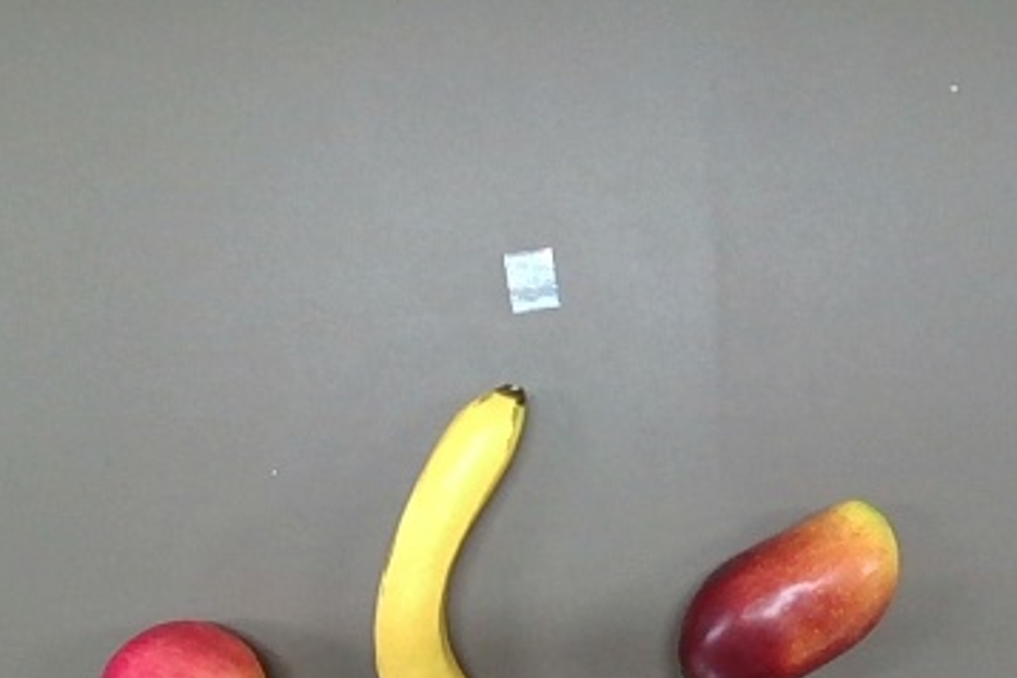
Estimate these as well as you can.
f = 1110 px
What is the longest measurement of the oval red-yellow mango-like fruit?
12 centimeters.

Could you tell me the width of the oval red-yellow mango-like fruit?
6 centimeters.

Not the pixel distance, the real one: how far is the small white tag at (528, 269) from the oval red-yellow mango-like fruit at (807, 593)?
21 centimeters.

